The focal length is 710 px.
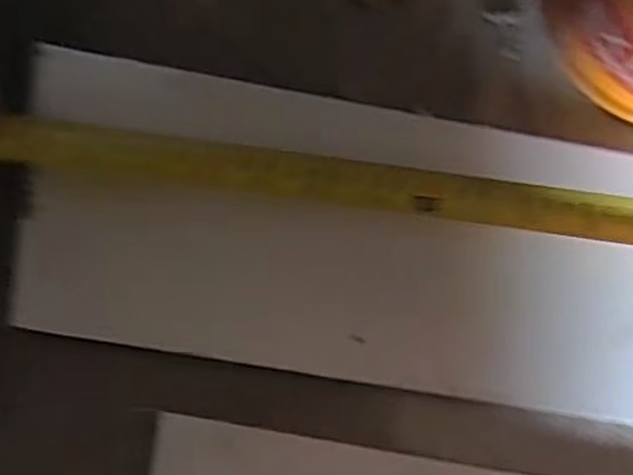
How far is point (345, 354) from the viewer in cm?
37.6

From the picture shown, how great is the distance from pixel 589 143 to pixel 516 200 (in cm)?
7.1

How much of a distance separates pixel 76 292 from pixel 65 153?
6.8 cm

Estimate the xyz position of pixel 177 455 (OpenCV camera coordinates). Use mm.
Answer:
(-69, 111, 359)

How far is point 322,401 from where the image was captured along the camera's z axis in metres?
0.372

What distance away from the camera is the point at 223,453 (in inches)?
14.13

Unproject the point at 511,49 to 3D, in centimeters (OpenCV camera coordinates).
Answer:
(10.0, -9.3, 36.9)

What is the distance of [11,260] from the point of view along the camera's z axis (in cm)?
37.7

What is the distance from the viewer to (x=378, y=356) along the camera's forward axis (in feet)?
1.231

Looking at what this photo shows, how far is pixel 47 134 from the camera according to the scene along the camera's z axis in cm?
35.2

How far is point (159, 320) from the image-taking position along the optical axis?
0.377 metres

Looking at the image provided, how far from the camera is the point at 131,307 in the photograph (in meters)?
0.376

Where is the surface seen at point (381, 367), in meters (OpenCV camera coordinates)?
(0.035, 0.070, 0.374)

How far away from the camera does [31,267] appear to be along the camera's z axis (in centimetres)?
37.6
